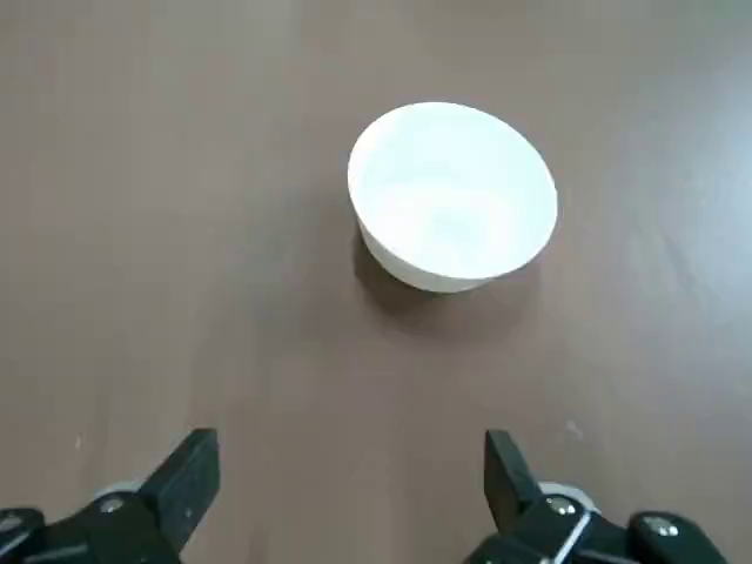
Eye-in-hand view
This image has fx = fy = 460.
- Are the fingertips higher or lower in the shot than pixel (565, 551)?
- Higher
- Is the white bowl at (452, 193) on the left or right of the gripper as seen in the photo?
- Right
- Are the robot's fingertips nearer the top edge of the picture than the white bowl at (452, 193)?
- No
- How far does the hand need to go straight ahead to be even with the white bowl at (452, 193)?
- 15.8 centimetres
